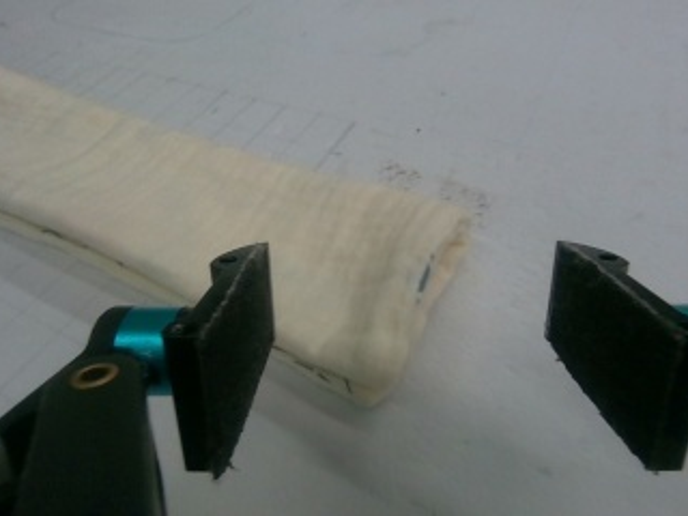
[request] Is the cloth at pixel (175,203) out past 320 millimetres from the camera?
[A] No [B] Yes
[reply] A
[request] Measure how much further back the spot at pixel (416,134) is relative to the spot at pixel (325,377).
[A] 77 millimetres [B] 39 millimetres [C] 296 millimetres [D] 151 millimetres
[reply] A
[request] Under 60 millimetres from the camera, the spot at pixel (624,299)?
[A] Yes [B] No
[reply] B
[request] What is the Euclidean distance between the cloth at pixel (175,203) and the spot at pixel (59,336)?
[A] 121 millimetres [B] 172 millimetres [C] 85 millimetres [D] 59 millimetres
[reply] D
